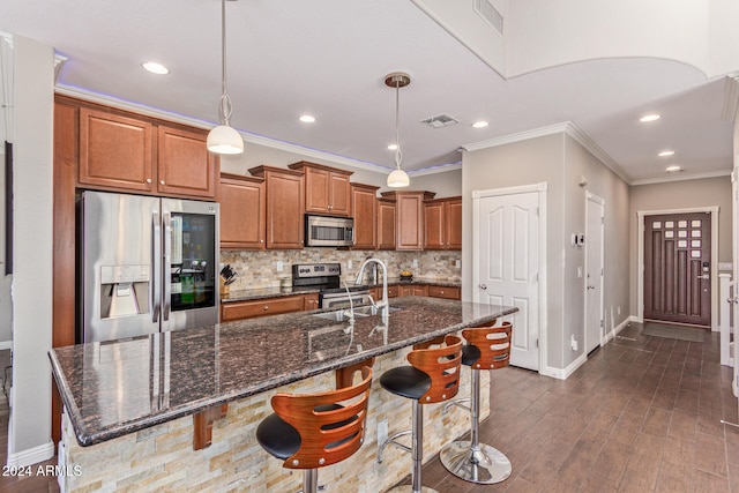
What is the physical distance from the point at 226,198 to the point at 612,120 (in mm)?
3986

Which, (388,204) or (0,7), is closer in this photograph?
(0,7)

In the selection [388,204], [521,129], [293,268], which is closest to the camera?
[521,129]

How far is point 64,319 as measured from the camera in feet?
8.14

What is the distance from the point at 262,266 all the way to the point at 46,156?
7.66 feet

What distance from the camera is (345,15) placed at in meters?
2.06

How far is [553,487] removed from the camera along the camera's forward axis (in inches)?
83.5

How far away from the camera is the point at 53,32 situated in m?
2.23

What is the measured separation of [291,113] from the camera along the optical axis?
3559mm

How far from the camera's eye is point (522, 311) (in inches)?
162

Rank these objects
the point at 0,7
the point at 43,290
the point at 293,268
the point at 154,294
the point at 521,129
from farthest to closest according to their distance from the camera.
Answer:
the point at 293,268
the point at 521,129
the point at 154,294
the point at 43,290
the point at 0,7

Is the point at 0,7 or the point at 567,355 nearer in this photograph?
the point at 0,7

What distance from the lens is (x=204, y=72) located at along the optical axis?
2.72 meters

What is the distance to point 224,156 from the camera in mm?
4055

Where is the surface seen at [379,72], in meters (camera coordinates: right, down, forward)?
(0.07, -1.27, 2.69)

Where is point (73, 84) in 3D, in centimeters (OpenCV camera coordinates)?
(-238, -130, 296)

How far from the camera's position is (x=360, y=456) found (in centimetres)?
196

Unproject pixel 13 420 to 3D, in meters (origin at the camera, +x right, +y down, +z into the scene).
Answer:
(-2.19, 1.07, 2.26)

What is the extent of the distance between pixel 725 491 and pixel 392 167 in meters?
5.02

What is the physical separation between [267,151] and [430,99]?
7.27 feet

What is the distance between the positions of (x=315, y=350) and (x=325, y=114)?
8.71ft

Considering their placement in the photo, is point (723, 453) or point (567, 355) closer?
point (723, 453)

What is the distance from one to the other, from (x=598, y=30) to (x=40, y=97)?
370 centimetres
